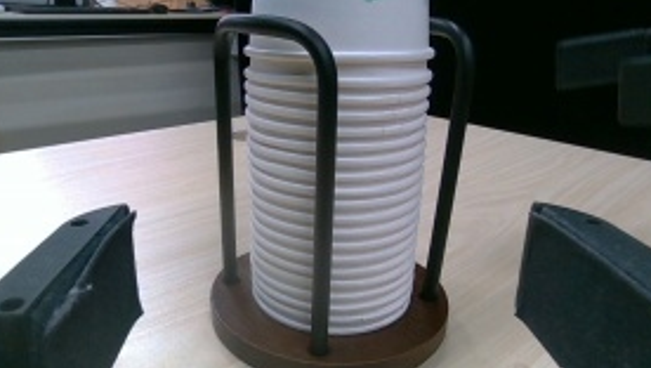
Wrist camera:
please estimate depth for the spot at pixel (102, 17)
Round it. Roughly 144 cm
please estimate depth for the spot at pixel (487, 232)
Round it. Roughly 34 cm
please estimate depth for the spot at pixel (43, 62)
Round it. Roughly 141 cm
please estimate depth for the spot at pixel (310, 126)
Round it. Roughly 18 cm
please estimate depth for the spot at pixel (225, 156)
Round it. Roughly 22 cm
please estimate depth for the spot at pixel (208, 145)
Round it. Roughly 50 cm
